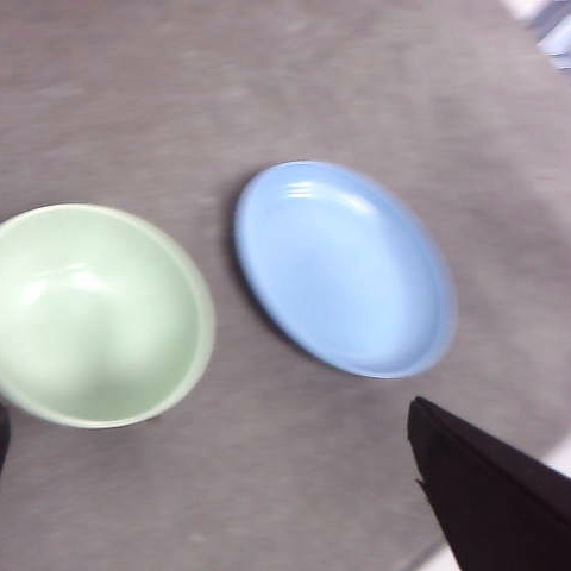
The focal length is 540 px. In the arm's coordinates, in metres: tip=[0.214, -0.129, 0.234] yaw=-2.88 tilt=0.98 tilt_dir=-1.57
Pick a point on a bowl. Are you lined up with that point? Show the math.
Bowl: pixel (85, 309)
Where the gripper would land if it went straight down: (72, 544)
Offset right in the picture ~ -0.011 m (measured in the arm's xy plane; from this camera angle, the point appears right of the landing spot)
Offset up in the picture ~ 0.137 m
Picture right, in the arm's axes = (cos(yaw), sin(yaw)) = (cos(-2.88), sin(-2.88)) = (-0.966, -0.259)
Picture up, in the arm's axes = (-sin(yaw), cos(yaw)) = (0.259, -0.966)
Move = offset right * picture right + offset up * picture up = -0.011 * (-0.966, -0.259) + 0.137 * (0.259, -0.966) = (0.046, -0.129) m
New position = tip + move = (0.214, -0.129) + (0.046, -0.129) = (0.260, -0.258) m
Length of the move = sqrt(0.046**2 + (-0.129)**2) = 0.137 m
Lined up (within 0.02 m)? 0.137 >= 0.02, so no
